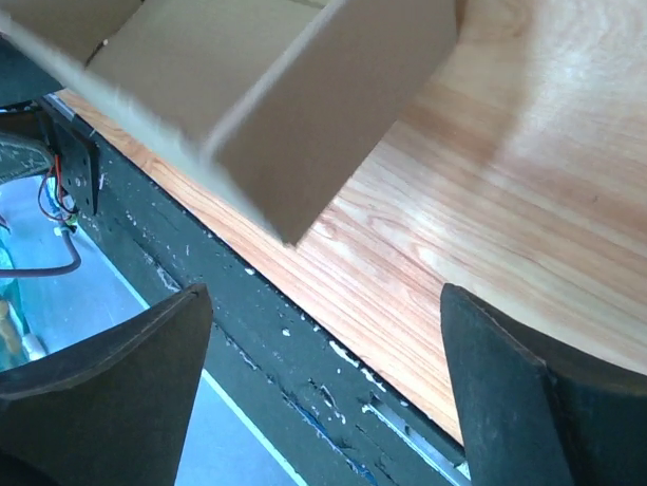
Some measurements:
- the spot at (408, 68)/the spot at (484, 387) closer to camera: the spot at (484, 387)
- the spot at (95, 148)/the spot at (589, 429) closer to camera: the spot at (589, 429)
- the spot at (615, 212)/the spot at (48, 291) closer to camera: the spot at (615, 212)
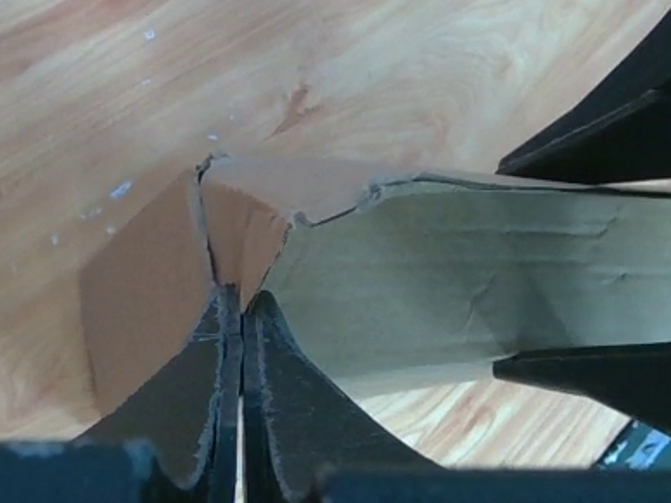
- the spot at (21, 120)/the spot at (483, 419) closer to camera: the spot at (21, 120)
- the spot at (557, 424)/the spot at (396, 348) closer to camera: the spot at (396, 348)
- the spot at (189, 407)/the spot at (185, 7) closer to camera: the spot at (189, 407)
